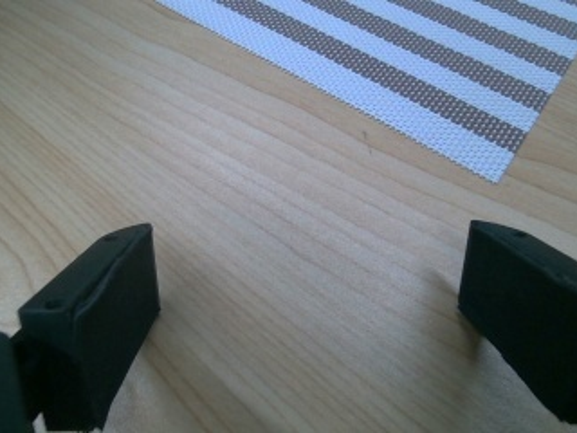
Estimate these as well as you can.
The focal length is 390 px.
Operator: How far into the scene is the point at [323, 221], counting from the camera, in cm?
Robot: 11.3 cm
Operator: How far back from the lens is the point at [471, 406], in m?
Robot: 0.090 m
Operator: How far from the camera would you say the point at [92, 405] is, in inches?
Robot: 2.3 in
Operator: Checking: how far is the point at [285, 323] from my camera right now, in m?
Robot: 0.098 m
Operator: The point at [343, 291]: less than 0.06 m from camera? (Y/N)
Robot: N
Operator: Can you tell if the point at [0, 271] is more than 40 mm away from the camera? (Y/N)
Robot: Y
